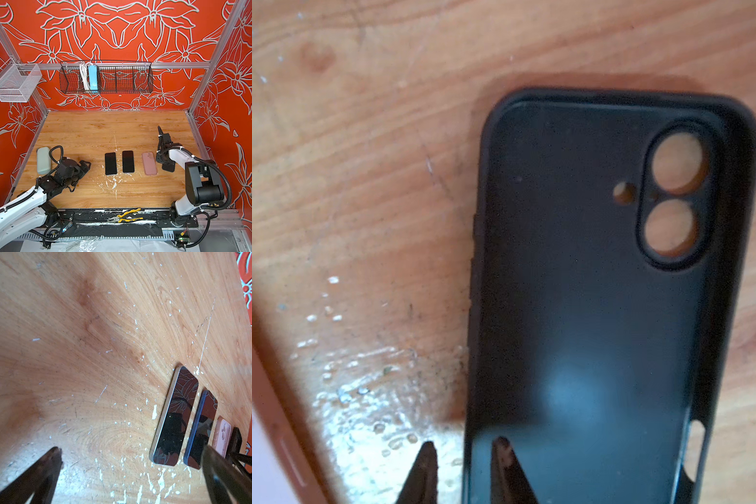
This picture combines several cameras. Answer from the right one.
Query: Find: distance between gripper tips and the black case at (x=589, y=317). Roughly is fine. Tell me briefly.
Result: I'd put it at 0.05 metres.
